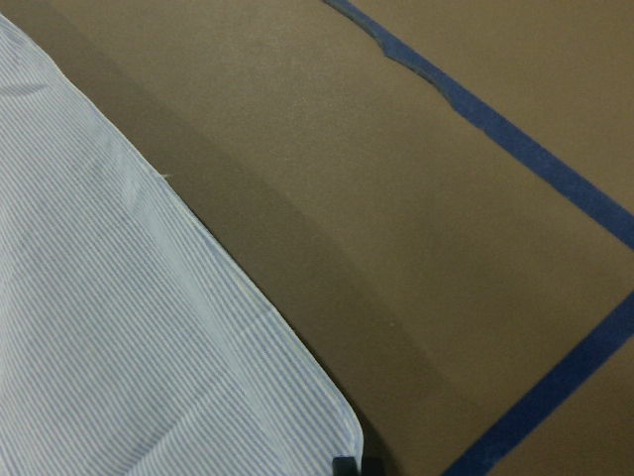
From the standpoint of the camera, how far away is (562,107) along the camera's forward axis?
0.598 feet

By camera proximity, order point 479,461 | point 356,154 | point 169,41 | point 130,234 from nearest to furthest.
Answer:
point 479,461 → point 356,154 → point 130,234 → point 169,41

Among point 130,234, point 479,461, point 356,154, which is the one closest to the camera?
point 479,461

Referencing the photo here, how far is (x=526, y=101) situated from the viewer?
7.35 inches

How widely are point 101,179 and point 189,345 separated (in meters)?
0.100

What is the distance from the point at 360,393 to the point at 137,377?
0.102 metres

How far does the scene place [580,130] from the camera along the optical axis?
7.04 inches

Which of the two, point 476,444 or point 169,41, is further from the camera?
point 169,41

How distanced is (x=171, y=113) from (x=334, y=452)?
178 millimetres

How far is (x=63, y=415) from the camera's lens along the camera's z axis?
0.685ft

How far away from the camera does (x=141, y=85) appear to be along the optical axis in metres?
0.245

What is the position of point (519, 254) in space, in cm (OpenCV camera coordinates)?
(7.8, 0.7, 17.7)

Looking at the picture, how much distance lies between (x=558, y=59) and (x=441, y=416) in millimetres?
149

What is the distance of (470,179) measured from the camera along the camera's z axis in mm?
187

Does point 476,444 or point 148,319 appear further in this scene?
point 148,319

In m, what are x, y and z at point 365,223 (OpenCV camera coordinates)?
(0.020, -0.006, 0.196)

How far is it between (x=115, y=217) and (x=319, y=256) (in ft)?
0.354

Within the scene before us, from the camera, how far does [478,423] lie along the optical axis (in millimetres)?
169

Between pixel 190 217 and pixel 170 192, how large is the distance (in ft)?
0.058

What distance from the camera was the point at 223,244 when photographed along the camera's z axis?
0.698 ft

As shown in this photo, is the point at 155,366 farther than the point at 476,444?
Yes

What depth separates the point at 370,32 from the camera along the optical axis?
21.3 centimetres

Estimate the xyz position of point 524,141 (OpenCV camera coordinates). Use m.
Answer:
(0.083, -0.038, 0.184)
